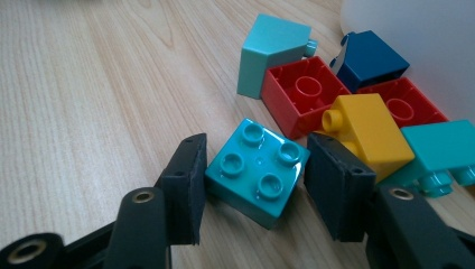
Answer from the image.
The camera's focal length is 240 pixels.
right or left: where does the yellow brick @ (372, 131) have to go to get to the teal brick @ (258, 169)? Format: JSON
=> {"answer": "left"}
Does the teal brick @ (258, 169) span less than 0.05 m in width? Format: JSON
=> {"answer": true}
